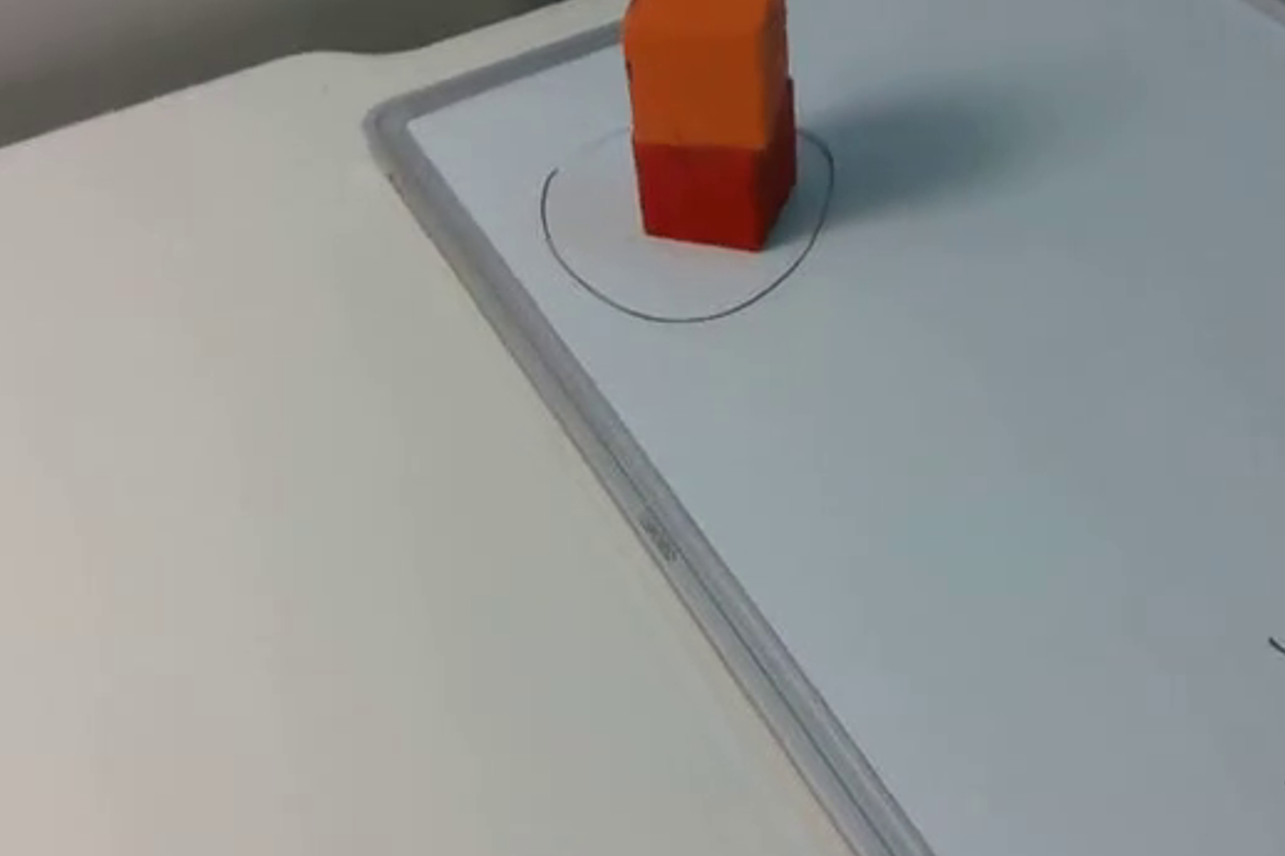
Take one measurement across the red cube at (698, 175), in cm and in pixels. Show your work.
Actual size ≈ 6.3 cm
Opposite edges: (639, 182), (794, 165)
Apparent size = √((794 − 639)² + (182 − 165)²) = 156 px
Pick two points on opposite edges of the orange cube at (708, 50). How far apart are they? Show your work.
Actual size ≈ 5.8 cm
Opposite edges: (623, 50), (785, 50)
Apparent size = 785 − 623 = 162 px
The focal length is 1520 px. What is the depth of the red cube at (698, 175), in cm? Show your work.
Distance from the camera = focal length × actual size / apparent size = 1520 × 6.3 / 156 = 61.4 cm
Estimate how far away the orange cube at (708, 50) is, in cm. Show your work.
Distance from the camera = focal length × actual size / apparent size = 1520 × 5.8 / 162 = 54.4 cm
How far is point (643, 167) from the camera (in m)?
0.586
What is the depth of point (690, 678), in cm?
48.0
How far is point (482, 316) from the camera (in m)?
0.603
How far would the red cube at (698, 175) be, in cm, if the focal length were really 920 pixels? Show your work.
Distance from the camera = focal length × actual size / apparent size = 920 × 6.3 / 156 = 37.2 cm
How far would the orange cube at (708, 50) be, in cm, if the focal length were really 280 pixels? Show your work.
Distance from the camera = focal length × actual size / apparent size = 280 × 5.8 / 162 = 10.0 cm
